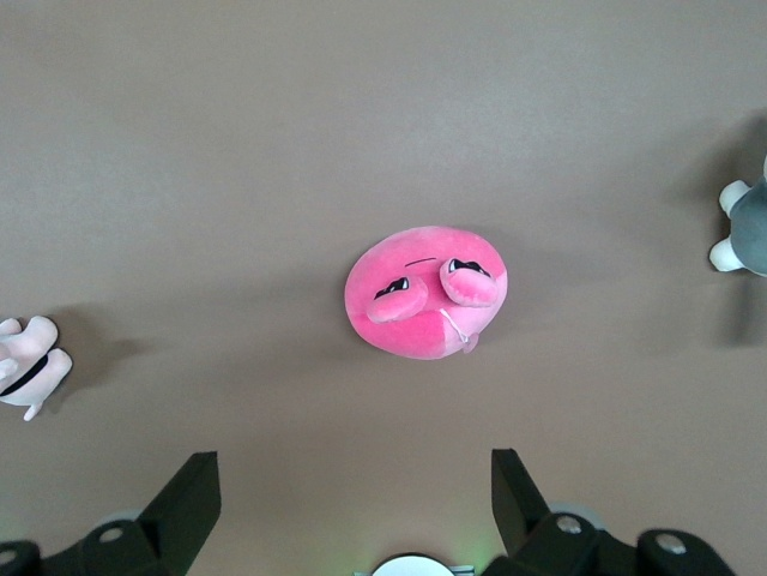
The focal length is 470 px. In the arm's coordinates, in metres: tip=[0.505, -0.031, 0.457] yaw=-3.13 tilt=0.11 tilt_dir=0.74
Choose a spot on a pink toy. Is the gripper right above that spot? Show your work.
Pink toy: at (427, 288)
Going straight down, the gripper lands at: (395, 298)
Error right in the picture ≈ 0.030 m
Error up in the picture ≈ 0.006 m
Picture right, in the arm's axes = (cos(yaw), sin(yaw)) = (cos(-3.13), sin(-3.13)) = (-1.000, -0.012)
Picture up, in the arm's axes = (-sin(yaw), cos(yaw)) = (0.012, -1.000)
Move = error right × picture right + error up × picture up = 0.030 × (-1.000, -0.012) + 0.006 × (0.012, -1.000) = (-0.030, -0.006) m
Target = tip + move = (0.505, -0.031) + (-0.030, -0.006) = (0.475, -0.037) m
Distance to move = √((-0.030)² + (-0.006)²) = 0.031 m
Lined up (within 0.02 m)? 0.031 ≥ 0.02, so no
